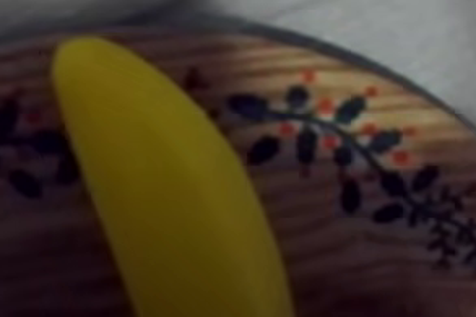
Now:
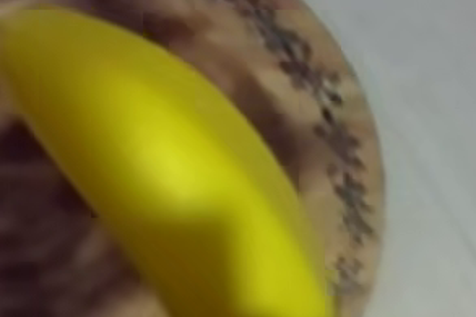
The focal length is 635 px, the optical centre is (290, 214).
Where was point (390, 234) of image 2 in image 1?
out of view
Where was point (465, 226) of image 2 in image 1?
out of view
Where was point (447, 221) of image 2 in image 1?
out of view
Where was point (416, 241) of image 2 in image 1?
out of view
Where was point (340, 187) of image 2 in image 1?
out of view
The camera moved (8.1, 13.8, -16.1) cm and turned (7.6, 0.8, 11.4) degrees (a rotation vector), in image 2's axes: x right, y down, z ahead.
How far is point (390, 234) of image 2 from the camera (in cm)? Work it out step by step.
Same point in image 1: out of view, so can't triangulate
Depth by eye ≈ 36.3 cm
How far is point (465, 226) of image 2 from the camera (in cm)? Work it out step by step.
Same point in image 1: out of view, so can't triangulate
Depth by eye ≈ 37.7 cm
